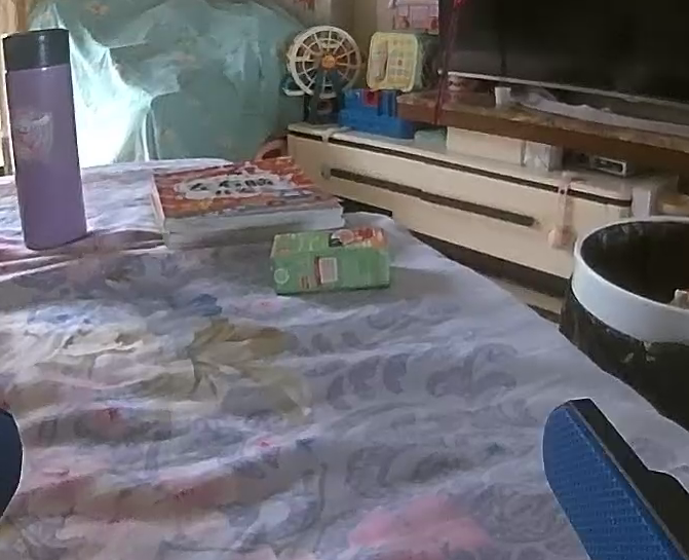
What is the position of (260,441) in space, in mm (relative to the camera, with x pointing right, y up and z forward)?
(-40, -78, 300)

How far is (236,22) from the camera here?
2.029 m

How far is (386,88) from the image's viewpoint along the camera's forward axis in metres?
1.843

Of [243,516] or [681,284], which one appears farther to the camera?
[681,284]

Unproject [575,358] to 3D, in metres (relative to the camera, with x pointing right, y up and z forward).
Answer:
(0.137, -0.048, 0.360)

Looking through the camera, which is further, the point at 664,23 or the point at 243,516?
the point at 664,23

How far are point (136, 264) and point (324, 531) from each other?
313mm

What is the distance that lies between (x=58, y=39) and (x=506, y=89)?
4.493 ft

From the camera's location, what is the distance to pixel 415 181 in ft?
5.634

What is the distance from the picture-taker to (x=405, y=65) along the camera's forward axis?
1.817 m

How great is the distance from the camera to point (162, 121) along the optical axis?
5.746 feet

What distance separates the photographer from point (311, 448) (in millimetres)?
296

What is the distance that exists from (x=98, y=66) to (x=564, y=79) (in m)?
1.452

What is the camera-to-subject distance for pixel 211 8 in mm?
2098

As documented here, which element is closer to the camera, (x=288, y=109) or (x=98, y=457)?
(x=98, y=457)

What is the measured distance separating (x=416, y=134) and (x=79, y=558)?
166.7cm

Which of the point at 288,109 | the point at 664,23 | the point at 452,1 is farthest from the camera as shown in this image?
the point at 288,109

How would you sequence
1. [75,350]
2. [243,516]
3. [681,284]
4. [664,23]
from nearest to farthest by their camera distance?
[243,516] → [75,350] → [681,284] → [664,23]

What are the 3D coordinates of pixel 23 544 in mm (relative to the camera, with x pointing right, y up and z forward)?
(-130, -114, 225)

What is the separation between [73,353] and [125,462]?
113 millimetres

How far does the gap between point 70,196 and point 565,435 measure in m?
0.514

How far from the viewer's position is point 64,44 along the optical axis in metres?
0.486

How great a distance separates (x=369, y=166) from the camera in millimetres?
1822
